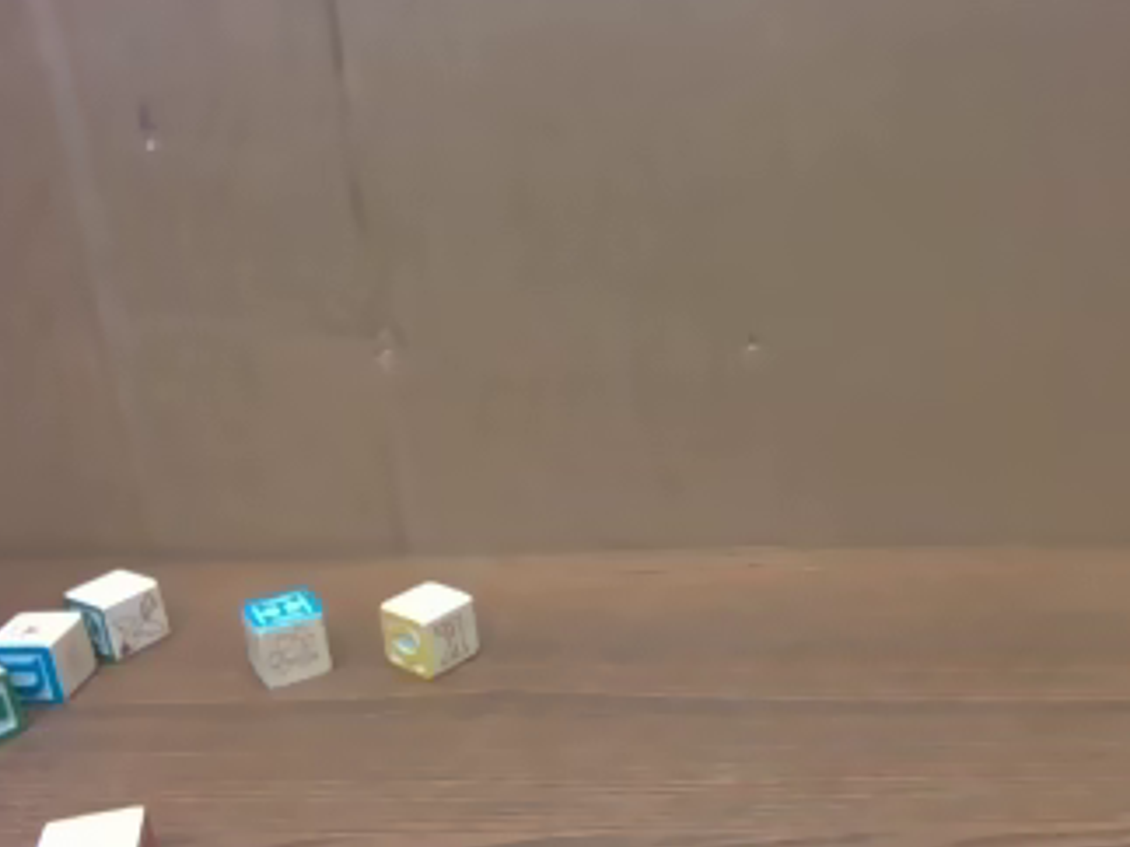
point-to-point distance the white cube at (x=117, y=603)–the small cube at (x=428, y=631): 15.2 centimetres
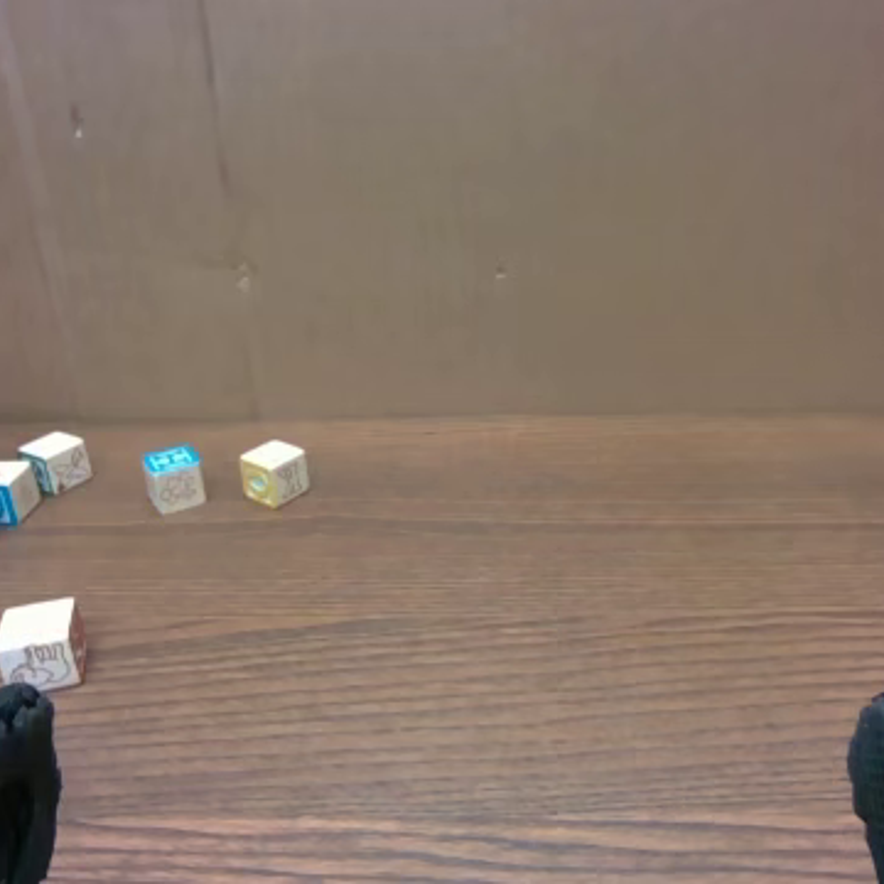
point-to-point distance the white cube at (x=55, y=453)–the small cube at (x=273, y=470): 15.3 centimetres
